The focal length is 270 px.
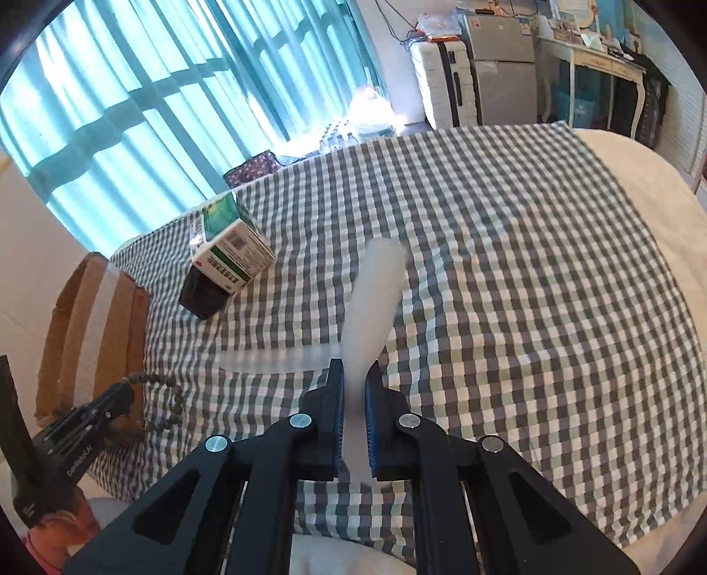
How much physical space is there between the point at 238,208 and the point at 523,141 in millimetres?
399

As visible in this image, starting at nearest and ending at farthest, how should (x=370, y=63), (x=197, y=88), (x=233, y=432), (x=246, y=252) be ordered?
(x=233, y=432), (x=246, y=252), (x=197, y=88), (x=370, y=63)

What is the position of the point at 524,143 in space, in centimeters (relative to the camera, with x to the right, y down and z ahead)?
(24.7, -22.1, 29.0)

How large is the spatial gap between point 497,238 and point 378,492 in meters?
0.247

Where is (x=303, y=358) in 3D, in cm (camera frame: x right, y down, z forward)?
(-4.6, 5.7, 24.8)

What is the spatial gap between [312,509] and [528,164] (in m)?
0.444

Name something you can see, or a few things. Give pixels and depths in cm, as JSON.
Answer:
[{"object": "translucent comb", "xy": [274, 361], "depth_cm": 25.6}, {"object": "white scoop", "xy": [376, 291], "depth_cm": 13.7}]

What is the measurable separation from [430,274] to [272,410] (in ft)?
0.625

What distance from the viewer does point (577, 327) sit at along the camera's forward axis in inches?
6.88

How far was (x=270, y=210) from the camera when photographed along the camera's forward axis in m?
0.378

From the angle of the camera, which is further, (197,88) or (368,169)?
(197,88)

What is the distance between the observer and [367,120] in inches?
47.85

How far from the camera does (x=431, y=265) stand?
245 millimetres

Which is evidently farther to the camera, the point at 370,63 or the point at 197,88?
the point at 370,63

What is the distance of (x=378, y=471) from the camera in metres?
0.063

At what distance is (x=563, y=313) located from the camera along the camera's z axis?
0.186 meters

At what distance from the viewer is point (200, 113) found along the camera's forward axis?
1.116 m

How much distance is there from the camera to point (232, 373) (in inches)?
10.32
